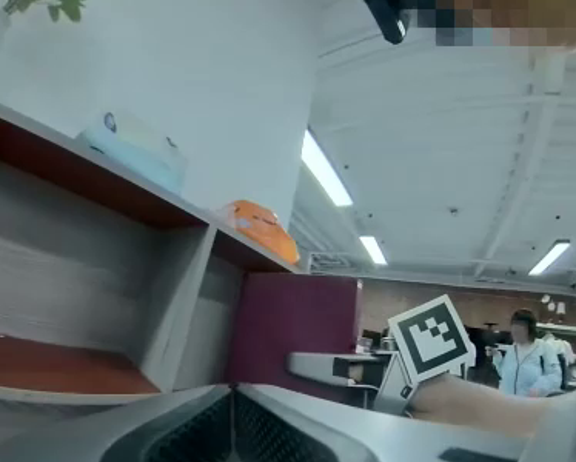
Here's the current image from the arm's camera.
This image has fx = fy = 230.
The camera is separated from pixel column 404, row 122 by 79.6 in.
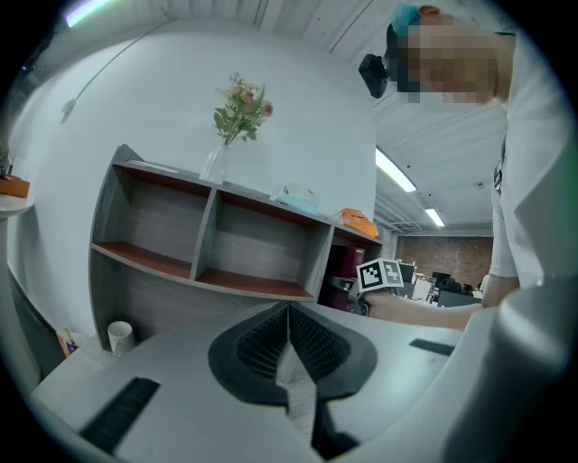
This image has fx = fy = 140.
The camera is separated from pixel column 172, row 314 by 12.6 in.
